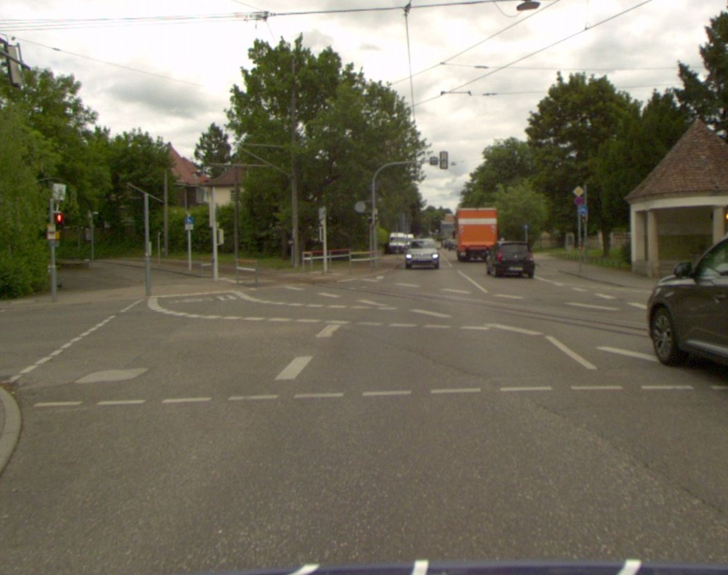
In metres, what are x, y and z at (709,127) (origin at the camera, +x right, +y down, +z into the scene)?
(15.76, -7.23, 26.55)

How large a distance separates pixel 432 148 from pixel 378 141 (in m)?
7.17

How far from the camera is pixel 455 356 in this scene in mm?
9112

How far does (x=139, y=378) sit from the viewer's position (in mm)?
8948

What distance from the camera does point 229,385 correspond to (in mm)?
8086

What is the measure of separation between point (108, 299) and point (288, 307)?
29.1 ft

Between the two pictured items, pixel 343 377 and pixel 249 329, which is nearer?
pixel 343 377

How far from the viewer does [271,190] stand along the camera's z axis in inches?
1738

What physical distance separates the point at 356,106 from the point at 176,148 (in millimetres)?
54331

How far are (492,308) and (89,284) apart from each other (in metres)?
21.0

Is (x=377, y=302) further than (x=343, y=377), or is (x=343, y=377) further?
(x=377, y=302)

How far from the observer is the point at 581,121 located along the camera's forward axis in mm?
40135

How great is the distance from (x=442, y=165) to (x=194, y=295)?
671 inches

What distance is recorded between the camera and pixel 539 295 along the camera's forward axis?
17854 millimetres

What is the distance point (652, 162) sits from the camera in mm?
25028

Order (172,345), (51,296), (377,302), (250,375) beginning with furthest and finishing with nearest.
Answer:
1. (51,296)
2. (377,302)
3. (172,345)
4. (250,375)

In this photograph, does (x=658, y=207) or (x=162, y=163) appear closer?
(x=658, y=207)

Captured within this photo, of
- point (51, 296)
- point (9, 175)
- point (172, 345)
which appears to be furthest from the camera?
point (9, 175)

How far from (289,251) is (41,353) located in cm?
3317

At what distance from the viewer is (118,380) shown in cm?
890

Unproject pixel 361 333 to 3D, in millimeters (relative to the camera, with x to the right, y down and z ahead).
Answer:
(29, 823, 11591)

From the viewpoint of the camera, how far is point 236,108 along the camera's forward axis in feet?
135

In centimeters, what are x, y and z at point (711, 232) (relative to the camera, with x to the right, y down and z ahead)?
(1436, -226, 2429)
